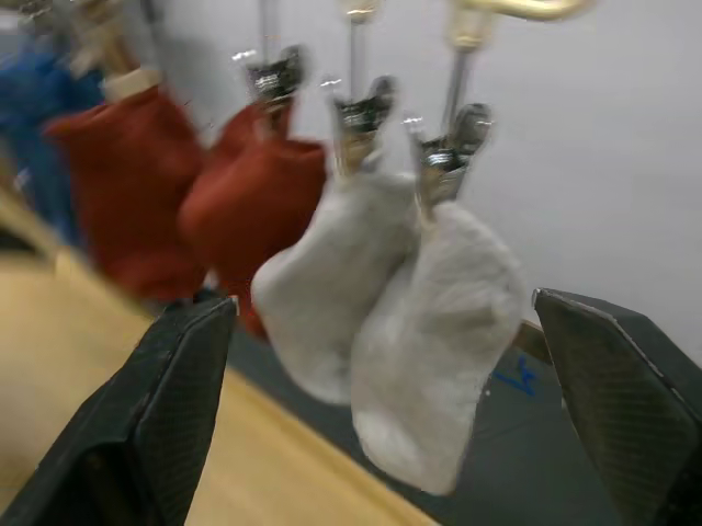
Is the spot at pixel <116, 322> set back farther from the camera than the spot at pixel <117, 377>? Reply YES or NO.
YES
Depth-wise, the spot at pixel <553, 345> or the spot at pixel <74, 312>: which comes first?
spot at pixel <553, 345>
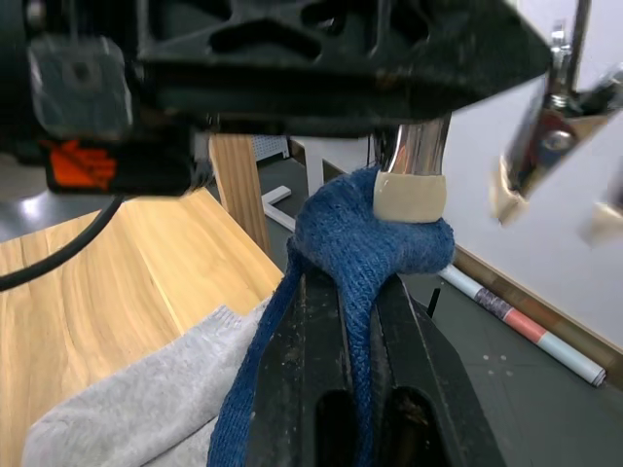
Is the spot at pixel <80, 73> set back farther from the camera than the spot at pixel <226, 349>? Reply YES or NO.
NO
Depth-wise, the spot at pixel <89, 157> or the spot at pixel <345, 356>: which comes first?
spot at pixel <345, 356>
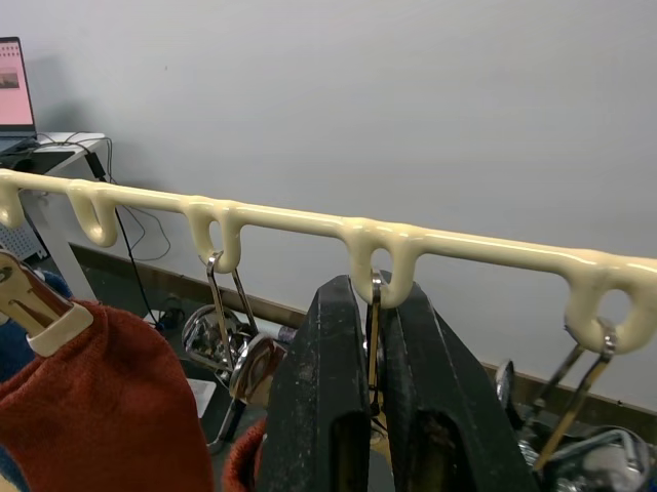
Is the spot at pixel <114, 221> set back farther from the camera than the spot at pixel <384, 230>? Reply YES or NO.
YES
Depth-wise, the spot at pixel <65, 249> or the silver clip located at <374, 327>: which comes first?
silver clip located at <374, 327>
